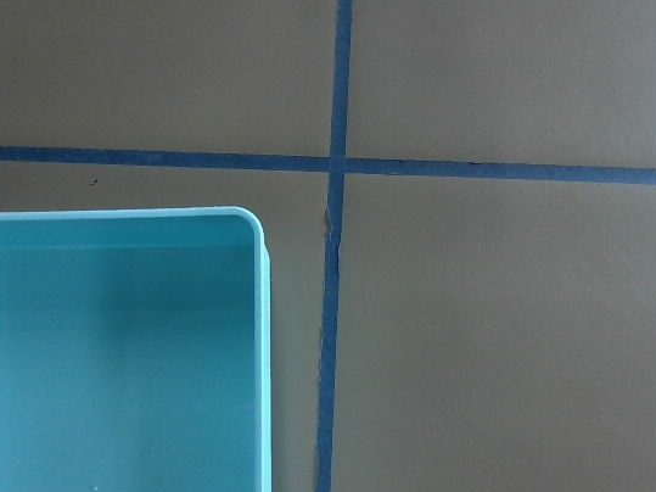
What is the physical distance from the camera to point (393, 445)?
36.1 cm

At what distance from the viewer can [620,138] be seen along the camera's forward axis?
0.373 meters

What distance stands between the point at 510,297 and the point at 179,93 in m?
0.258

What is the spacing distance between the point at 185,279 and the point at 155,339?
43 mm

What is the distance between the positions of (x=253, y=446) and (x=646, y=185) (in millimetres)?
307

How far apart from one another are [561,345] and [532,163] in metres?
0.119

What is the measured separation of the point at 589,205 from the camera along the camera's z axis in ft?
1.215

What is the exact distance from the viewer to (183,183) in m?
0.374

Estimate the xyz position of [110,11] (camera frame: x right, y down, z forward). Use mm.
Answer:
(-150, -161, 383)

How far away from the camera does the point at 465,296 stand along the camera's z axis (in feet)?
1.204

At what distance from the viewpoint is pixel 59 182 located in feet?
1.232

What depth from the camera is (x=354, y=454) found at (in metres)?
0.361

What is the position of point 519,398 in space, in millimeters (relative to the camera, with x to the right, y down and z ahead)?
(122, 98, 362)

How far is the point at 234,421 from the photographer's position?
362 mm

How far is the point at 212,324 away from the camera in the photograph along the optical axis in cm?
36.6

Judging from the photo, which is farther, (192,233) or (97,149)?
(97,149)

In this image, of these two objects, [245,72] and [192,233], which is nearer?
[192,233]

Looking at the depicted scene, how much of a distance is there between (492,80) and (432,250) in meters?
0.121

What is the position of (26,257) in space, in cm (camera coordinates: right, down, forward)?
(-19.9, 0.8, 37.0)

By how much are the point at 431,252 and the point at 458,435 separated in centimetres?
11.8

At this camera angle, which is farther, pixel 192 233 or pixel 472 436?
pixel 472 436
